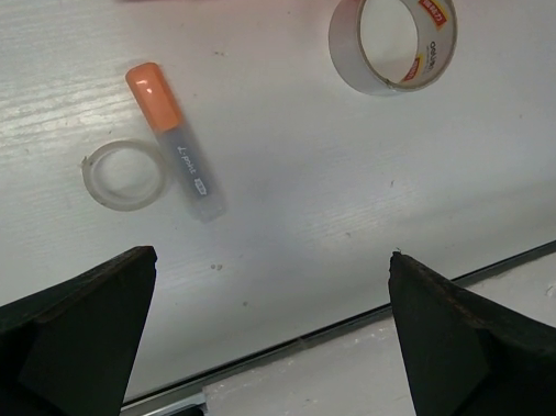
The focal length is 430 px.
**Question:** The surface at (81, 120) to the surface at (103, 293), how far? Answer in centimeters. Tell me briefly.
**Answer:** Roughly 22 cm in a straight line.

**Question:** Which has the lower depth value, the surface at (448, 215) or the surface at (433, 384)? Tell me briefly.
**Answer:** The surface at (433, 384), by the look of it.

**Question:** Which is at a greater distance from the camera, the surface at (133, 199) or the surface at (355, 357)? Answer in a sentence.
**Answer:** The surface at (355, 357) sits farther back.

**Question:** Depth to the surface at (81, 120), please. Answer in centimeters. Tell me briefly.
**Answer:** Somewhere near 29 cm.

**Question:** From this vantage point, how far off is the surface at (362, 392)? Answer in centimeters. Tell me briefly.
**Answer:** Looks like 40 cm.

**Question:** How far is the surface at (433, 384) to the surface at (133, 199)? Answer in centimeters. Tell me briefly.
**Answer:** roughly 26 cm

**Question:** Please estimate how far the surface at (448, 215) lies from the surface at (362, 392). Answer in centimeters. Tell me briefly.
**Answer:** Around 18 cm.

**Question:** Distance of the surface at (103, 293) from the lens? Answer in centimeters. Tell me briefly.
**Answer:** Around 11 cm.

